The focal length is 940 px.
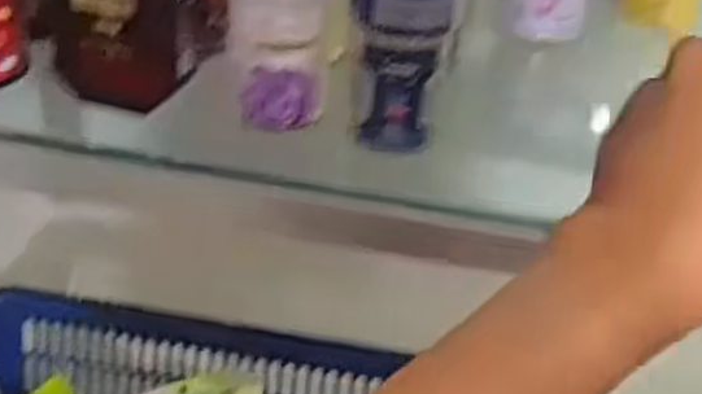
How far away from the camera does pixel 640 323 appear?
0.847 ft

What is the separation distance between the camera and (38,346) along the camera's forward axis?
1.732 feet

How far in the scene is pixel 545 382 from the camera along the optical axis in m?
0.255

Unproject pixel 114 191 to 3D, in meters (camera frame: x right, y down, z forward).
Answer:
(-0.179, -0.005, 0.712)

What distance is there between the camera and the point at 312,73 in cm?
36.1

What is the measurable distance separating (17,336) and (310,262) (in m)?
0.294

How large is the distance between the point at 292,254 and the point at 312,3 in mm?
439

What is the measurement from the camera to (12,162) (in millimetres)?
704

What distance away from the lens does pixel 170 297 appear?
0.728 metres

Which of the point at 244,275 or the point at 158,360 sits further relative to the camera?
the point at 244,275

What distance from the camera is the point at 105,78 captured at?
36.8 cm

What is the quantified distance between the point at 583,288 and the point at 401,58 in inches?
4.78

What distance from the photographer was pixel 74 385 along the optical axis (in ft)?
1.767

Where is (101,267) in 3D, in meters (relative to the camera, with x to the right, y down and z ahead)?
(-0.185, 0.052, 0.697)

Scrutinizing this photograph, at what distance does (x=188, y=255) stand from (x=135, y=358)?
17.4 centimetres

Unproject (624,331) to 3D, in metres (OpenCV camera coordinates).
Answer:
(0.074, 0.036, 0.258)

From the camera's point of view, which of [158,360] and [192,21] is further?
[158,360]

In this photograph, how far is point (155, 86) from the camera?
0.364 metres

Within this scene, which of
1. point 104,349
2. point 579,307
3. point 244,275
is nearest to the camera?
point 579,307

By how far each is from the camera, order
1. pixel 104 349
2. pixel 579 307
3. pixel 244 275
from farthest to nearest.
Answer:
pixel 244 275 → pixel 104 349 → pixel 579 307

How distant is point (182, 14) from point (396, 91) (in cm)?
8.7

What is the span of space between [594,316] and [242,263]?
20.44 inches

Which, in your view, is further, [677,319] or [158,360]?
[158,360]
